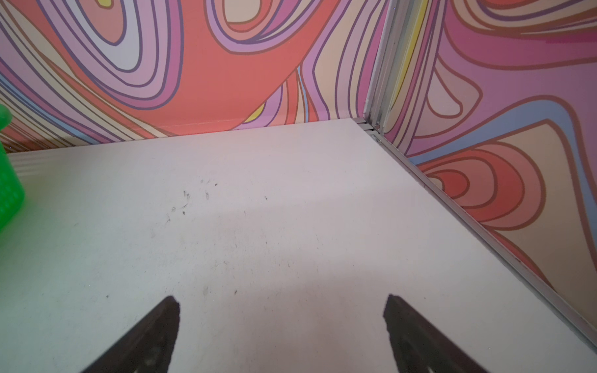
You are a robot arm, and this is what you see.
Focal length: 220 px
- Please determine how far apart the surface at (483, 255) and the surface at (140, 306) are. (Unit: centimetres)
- ~31.0 cm.
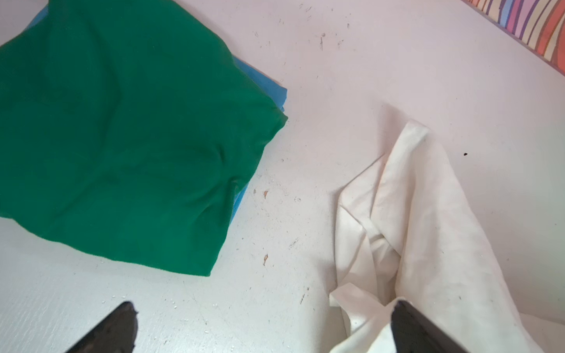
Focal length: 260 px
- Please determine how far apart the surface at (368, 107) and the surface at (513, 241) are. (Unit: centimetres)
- ~28.0 cm.
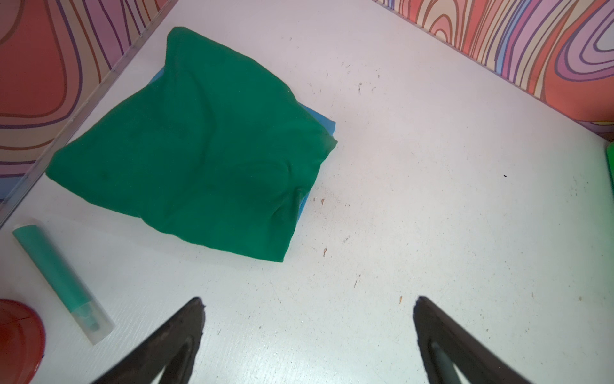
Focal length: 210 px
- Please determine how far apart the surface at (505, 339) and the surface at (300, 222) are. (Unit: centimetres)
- ~34.5 cm.
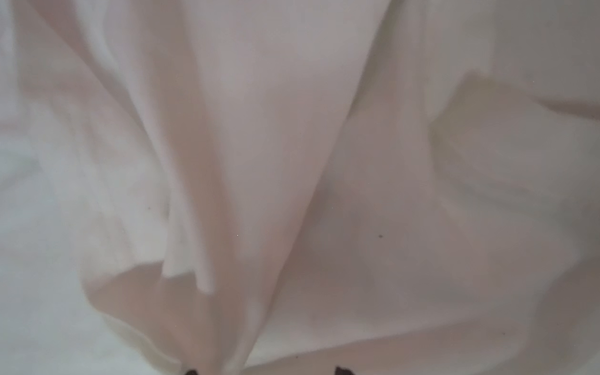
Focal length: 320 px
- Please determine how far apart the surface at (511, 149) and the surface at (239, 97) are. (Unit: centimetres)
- ~10.5 cm.
